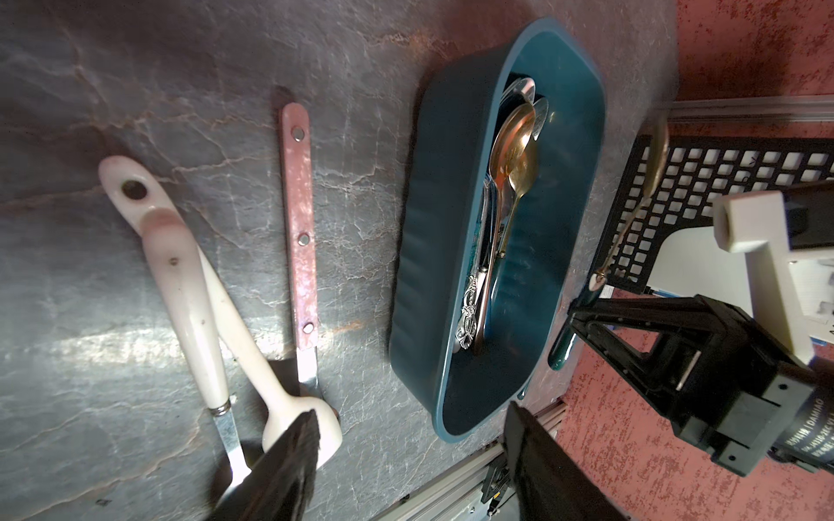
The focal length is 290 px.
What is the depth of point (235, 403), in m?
0.15
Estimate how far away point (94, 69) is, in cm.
9.3
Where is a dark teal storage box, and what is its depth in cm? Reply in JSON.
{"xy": [464, 386], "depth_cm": 25.0}
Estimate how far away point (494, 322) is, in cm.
30.5
